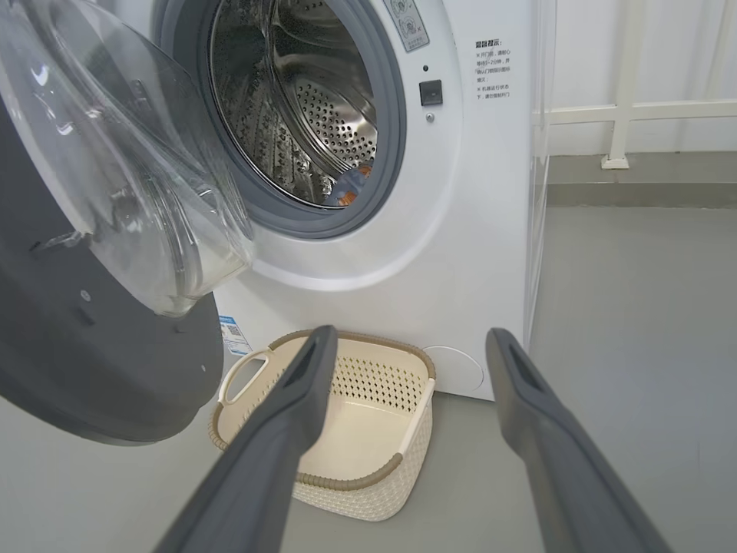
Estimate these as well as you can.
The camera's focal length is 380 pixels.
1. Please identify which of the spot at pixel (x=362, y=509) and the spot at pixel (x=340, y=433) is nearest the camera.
spot at pixel (x=362, y=509)
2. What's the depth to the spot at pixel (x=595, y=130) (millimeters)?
975
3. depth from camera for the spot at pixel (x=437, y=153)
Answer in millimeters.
379
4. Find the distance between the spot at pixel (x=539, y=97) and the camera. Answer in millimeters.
339
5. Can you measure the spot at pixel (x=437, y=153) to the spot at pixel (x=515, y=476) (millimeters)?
406
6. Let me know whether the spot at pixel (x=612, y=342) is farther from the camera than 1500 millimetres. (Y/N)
N
